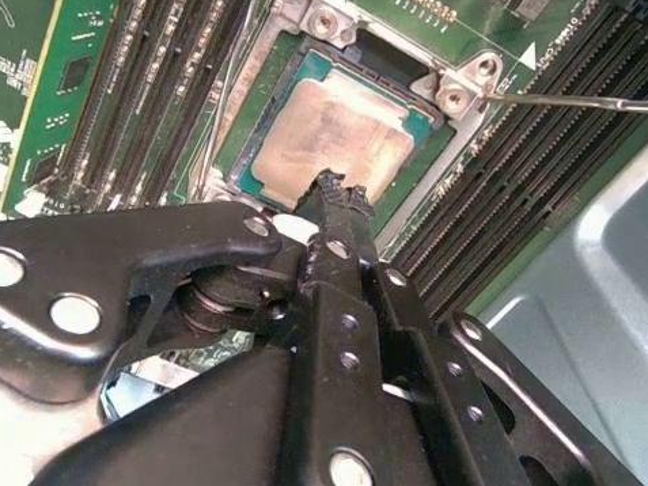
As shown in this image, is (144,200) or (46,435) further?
(144,200)

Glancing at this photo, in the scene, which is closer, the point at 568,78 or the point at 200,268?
the point at 200,268

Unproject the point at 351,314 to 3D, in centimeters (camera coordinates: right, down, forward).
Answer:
(0.5, 1.2, 9.4)

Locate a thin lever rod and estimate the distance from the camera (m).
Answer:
(597,101), 0.128 m

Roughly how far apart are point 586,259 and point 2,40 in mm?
204

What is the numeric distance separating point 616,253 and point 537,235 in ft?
0.09

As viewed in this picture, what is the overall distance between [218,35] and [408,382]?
0.12 m

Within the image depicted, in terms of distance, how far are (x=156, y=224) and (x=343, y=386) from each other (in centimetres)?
4.3

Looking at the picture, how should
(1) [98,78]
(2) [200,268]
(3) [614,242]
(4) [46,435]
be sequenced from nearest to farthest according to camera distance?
(4) [46,435], (2) [200,268], (1) [98,78], (3) [614,242]

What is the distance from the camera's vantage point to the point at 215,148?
18.0 centimetres

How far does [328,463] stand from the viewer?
0.06 m

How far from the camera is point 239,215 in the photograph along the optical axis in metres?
0.11

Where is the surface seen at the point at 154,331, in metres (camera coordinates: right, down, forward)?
(-0.032, 0.017, 0.101)

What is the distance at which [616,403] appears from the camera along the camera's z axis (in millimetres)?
156

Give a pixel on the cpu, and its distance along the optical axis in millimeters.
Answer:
[332,139], 173 millimeters

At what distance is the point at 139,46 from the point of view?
0.16 meters

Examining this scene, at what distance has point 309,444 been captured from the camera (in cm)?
6.3

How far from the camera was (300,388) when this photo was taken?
7.4 cm

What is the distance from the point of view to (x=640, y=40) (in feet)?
0.54
